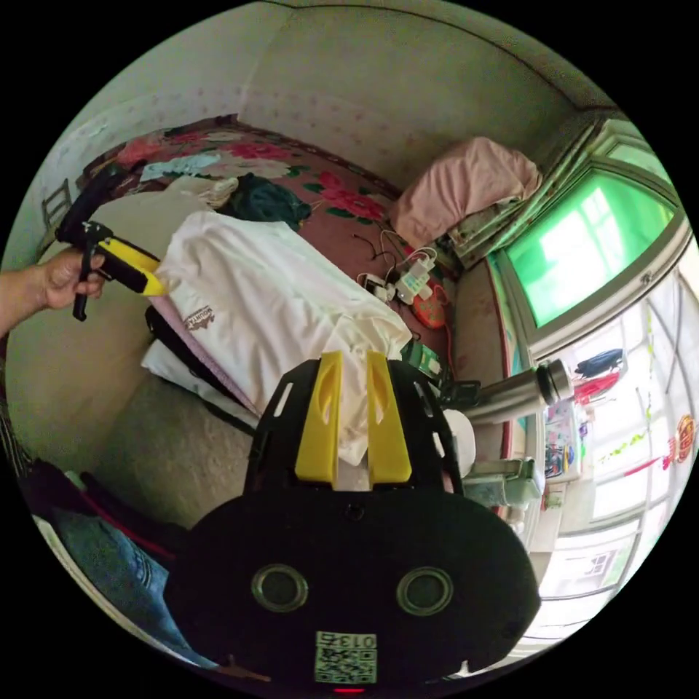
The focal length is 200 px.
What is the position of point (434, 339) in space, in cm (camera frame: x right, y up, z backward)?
(32.6, 6.6, -76.7)

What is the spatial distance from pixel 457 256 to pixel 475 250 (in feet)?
0.375

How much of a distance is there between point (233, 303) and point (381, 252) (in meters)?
0.811

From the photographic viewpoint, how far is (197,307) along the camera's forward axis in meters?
0.212

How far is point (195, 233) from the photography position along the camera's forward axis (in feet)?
0.755

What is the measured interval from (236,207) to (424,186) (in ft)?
3.153

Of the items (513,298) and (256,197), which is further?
(513,298)

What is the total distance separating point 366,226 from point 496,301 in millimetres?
726

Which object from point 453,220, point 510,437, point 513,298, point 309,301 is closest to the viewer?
point 309,301

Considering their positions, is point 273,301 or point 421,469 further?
point 273,301

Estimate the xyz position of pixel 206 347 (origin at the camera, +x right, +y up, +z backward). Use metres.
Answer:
(-0.175, 0.010, -0.211)

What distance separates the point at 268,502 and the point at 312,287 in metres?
0.305

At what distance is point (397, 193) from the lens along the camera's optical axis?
4.854 feet

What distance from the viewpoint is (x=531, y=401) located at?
0.289 m

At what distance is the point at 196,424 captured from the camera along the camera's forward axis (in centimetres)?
27.2

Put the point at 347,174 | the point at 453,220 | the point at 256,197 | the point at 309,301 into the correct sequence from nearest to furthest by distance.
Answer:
the point at 309,301
the point at 256,197
the point at 453,220
the point at 347,174

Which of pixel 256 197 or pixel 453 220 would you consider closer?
pixel 256 197

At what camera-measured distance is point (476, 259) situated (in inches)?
37.66

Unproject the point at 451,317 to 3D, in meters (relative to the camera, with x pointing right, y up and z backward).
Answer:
(0.472, 0.183, -0.894)

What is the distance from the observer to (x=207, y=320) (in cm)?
21.6

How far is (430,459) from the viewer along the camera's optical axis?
0.062 m

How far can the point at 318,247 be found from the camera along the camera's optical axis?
700mm

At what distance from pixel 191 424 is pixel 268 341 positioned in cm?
20.8
